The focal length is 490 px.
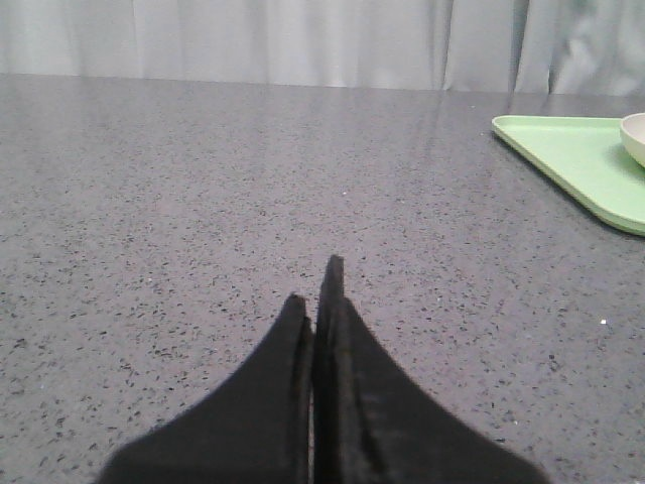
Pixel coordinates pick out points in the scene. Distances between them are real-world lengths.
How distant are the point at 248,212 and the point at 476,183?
19.1 cm

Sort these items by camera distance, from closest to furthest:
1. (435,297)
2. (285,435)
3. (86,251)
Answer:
(285,435)
(435,297)
(86,251)

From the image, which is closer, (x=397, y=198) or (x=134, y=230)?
(x=134, y=230)

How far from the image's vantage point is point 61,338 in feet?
0.727

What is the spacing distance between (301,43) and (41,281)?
21.55 inches

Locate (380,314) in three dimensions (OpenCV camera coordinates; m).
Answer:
(0.028, 0.047, 0.245)

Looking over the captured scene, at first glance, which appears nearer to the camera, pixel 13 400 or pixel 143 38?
pixel 13 400

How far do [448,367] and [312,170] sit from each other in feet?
0.784

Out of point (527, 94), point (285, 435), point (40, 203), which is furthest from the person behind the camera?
point (527, 94)

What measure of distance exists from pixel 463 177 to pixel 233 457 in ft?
1.275

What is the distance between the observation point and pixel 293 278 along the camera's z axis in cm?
27.1

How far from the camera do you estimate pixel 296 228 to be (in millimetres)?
324

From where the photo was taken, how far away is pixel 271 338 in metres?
0.098

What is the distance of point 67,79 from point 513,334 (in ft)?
2.269

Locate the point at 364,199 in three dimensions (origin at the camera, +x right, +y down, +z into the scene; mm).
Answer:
(31, -15, 370)

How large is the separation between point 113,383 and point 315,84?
608mm

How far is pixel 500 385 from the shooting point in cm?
20.6

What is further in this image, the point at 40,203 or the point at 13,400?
the point at 40,203

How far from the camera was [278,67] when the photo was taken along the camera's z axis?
28.55 inches

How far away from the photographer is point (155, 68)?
713 mm

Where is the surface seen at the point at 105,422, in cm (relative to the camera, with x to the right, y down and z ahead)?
(-7.9, 7.4, 18.1)

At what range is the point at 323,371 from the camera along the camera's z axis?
10.1 centimetres

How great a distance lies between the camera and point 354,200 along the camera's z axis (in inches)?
14.53
